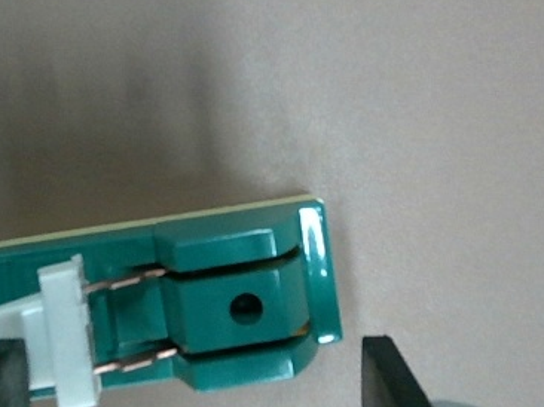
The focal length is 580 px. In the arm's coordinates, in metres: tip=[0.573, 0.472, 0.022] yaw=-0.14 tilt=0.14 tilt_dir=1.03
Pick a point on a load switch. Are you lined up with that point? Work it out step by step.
Load switch: pixel (174, 309)
Spot straight below the gripper: (191, 358)
Offset right in the image ~ -0.004 m
Offset up in the image ~ 0.017 m
Image right, in the arm's axes = (cos(yaw), sin(yaw)) = (cos(-0.14), sin(-0.14)) = (0.990, -0.140)
Image up, in the arm's axes = (-sin(yaw), cos(yaw)) = (0.140, 0.990)
Move = offset right * image right + offset up * image up = -0.004 * (0.990, -0.140) + 0.017 * (0.140, 0.990) = (-0.002, 0.017) m
Target = tip + move = (0.573, 0.472) + (-0.002, 0.017) = (0.571, 0.489) m
Distance to move = sqrt((-0.002)**2 + 0.017**2) = 0.017 m
Lined up (within 0.02 m)? 0.017 < 0.02, so yes
